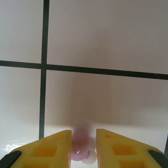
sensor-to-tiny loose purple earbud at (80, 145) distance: 3.9in.
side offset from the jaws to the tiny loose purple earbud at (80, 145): Left by 0.1in.
